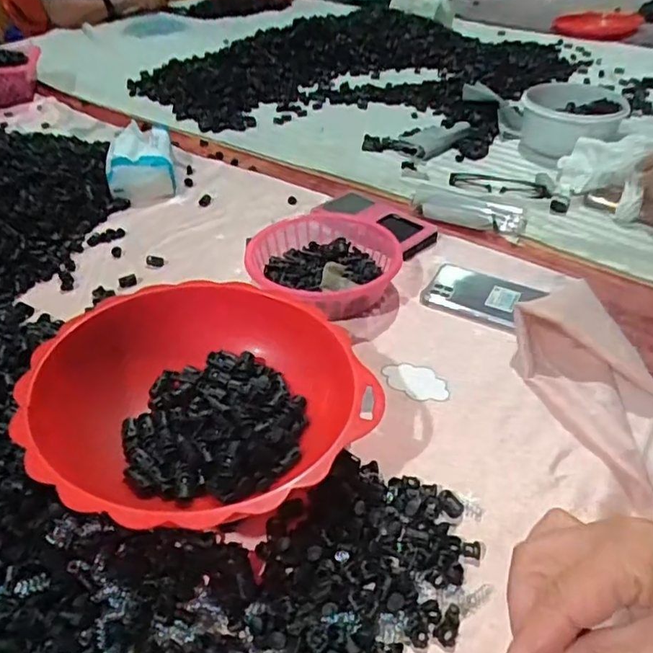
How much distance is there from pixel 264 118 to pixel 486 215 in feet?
1.778

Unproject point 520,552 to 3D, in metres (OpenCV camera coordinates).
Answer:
(0.093, 0.108, 0.277)

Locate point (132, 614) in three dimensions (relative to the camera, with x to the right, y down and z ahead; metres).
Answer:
(-0.121, 0.180, 0.361)

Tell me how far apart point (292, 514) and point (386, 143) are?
28.71 inches

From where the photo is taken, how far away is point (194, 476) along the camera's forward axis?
0.429 meters

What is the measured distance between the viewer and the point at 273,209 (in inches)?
31.68

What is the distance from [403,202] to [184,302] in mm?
403

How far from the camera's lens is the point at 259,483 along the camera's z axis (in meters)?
0.423

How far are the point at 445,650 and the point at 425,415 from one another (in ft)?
0.626

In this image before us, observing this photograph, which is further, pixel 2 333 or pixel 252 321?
pixel 2 333

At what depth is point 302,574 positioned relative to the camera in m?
0.383

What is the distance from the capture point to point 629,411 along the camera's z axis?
52.1 cm

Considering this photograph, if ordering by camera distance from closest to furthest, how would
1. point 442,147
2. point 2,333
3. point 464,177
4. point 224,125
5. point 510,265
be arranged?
point 2,333 < point 510,265 < point 464,177 < point 442,147 < point 224,125

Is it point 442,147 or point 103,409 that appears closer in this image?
point 103,409

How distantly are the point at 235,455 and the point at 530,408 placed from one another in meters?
0.264

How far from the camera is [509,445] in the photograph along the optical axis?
18.81 inches

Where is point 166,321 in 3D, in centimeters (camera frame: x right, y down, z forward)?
(-14.2, -0.4, 51.5)

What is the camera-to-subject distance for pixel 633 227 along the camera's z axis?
2.600 ft

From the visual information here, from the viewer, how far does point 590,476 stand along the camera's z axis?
0.449 m

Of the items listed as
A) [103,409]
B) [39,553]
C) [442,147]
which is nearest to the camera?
[39,553]

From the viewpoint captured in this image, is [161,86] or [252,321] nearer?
[252,321]

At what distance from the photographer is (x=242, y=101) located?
45.98 inches

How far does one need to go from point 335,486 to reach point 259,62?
112.4cm
